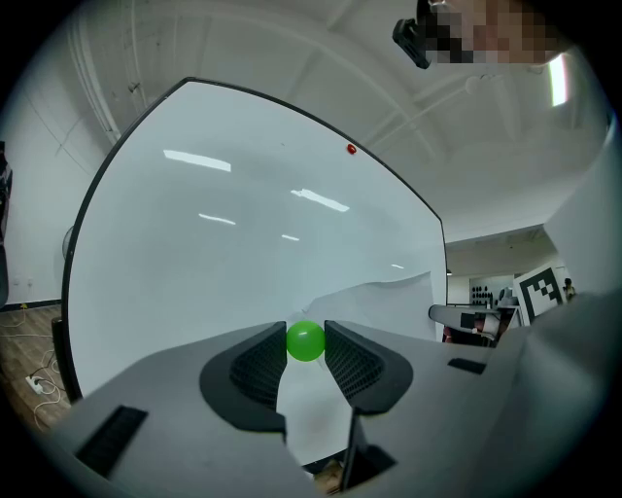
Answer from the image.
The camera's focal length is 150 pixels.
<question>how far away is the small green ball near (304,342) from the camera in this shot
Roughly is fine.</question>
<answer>~10 cm</answer>
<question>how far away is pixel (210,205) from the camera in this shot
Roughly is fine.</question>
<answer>~18 cm</answer>
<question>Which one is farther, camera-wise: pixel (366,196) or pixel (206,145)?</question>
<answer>Pixel (366,196)</answer>
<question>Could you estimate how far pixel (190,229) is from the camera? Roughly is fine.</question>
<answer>~16 cm</answer>
